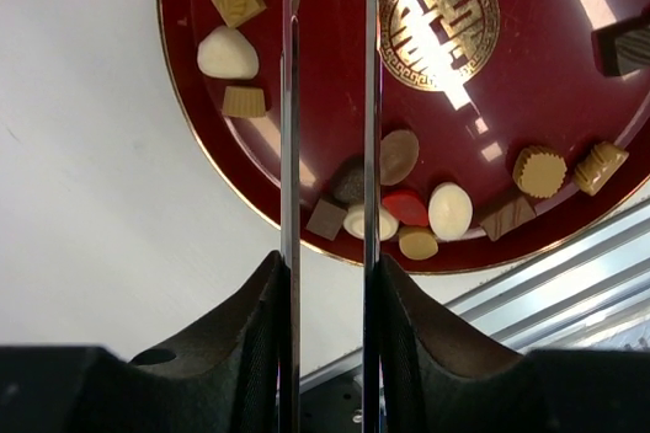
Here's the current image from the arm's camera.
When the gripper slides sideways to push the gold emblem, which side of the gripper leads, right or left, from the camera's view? Right.
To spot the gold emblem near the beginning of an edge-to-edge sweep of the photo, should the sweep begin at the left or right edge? Right.
